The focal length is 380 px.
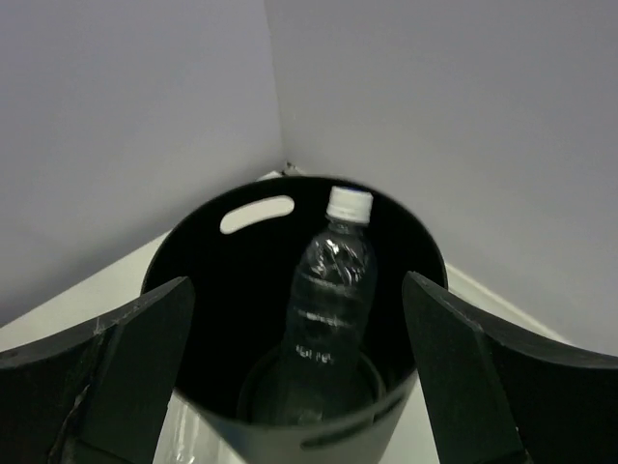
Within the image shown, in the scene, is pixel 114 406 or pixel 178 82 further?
pixel 178 82

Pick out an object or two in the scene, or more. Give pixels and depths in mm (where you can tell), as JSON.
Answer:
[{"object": "white cap", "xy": [350, 206], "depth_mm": 251}, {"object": "handle cutout", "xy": [255, 214]}]

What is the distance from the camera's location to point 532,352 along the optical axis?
7.3 centimetres

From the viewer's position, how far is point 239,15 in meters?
0.53

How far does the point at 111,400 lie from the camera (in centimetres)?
8.9

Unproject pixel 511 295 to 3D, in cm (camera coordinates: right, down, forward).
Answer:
(25.9, 7.8, 49.0)

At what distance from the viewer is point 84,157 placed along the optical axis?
0.50 meters

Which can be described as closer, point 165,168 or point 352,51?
point 352,51

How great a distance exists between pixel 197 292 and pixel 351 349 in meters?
0.13

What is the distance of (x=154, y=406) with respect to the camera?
0.365ft

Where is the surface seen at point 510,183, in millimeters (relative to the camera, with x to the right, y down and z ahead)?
(215, -56, 409)

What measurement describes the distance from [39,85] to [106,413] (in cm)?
47.9

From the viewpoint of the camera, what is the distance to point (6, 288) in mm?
530

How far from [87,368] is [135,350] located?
0.02 meters

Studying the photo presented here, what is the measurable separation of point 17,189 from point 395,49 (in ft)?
1.61

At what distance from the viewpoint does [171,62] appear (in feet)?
1.67

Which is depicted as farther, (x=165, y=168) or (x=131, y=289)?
(x=165, y=168)

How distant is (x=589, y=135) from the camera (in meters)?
0.33
